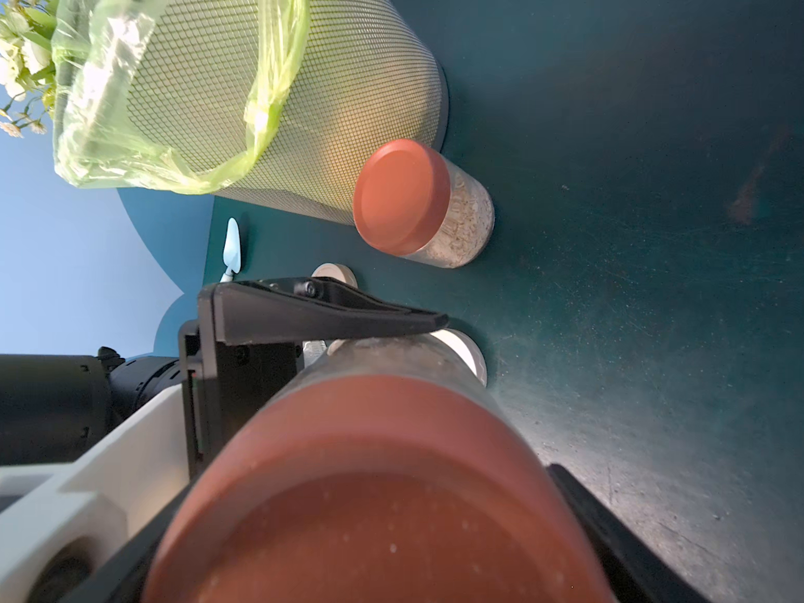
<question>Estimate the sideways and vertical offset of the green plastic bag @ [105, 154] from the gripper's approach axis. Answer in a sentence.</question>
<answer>Aligning the claw with the green plastic bag @ [105, 154] in gripper coordinates takes 15.4 centimeters left and 6.4 centimeters up.</answer>
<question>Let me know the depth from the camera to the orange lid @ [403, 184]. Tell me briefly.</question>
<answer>Depth: 26.1 centimeters.</answer>
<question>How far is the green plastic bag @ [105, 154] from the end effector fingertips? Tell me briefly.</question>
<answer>Close to 22.3 centimeters.</answer>
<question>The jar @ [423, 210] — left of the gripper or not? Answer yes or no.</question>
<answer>no</answer>
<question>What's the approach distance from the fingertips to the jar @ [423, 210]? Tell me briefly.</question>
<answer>About 18.2 centimeters along the axis.</answer>
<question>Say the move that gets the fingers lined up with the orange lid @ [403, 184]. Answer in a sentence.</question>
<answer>The move is 2.2 centimeters right and 3.8 centimeters up.</answer>
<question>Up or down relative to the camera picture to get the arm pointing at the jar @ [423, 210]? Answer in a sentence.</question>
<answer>Head up to aim at the jar @ [423, 210].</answer>
